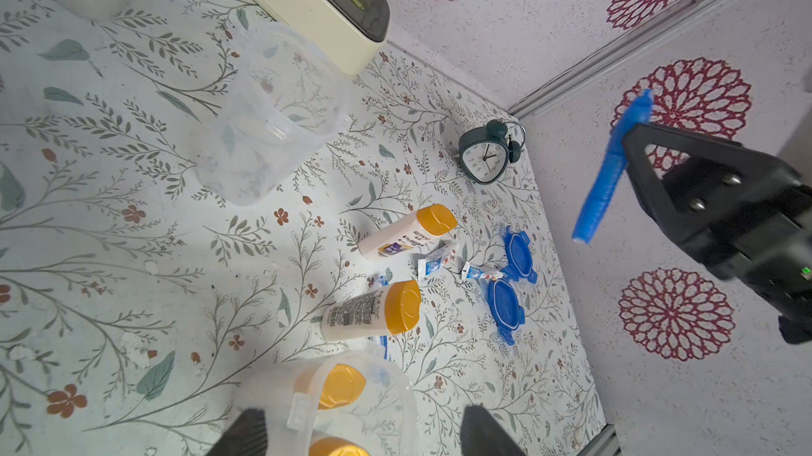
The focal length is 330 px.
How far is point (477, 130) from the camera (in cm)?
57.3
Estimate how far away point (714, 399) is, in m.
0.610
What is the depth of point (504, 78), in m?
0.769
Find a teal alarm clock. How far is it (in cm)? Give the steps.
Pixel: (484, 155)
Endpoints: (473, 128), (507, 166)
Span in the image = √((507 - 473)² + (166 - 128)²) = 51 px
True span ≈ 8.8 cm
Depth = focal length · true span / span in the image = 330 · 8.8 / 51 = 56.9 cm
